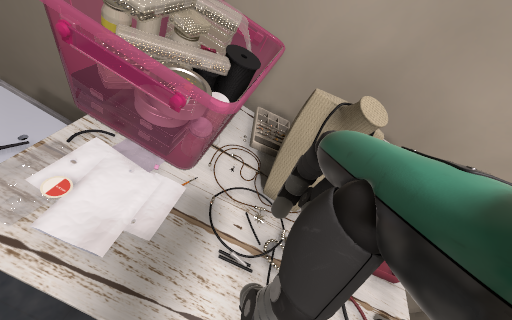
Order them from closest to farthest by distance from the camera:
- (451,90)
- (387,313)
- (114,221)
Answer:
1. (114,221)
2. (387,313)
3. (451,90)

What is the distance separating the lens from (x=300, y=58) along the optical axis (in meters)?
0.604

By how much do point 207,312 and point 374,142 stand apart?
35.8 cm

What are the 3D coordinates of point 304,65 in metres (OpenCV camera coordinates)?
(0.131, -0.255, 0.612)

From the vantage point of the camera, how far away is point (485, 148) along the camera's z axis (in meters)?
0.602

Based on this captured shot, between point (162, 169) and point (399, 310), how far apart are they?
60.1cm

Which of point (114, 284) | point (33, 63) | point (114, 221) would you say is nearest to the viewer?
point (114, 284)

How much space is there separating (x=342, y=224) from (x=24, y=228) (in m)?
0.411

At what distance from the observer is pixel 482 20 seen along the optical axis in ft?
1.493

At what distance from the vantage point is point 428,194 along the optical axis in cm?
6.9

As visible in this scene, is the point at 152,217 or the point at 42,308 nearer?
the point at 152,217

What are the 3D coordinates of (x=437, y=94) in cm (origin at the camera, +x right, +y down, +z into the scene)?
(44.7, -16.1, 55.9)

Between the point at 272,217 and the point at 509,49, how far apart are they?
23.82 inches

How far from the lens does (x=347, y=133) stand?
0.433 feet

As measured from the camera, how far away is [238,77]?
510mm

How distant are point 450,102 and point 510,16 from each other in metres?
0.183

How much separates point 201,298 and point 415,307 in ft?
4.495

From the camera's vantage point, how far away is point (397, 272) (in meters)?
0.073

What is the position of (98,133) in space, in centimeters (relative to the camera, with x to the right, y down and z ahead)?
(-30.1, -5.1, 43.3)

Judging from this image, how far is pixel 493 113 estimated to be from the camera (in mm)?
548

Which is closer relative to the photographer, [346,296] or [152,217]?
[346,296]

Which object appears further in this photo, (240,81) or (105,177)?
(240,81)

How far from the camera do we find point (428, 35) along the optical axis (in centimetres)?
49.5
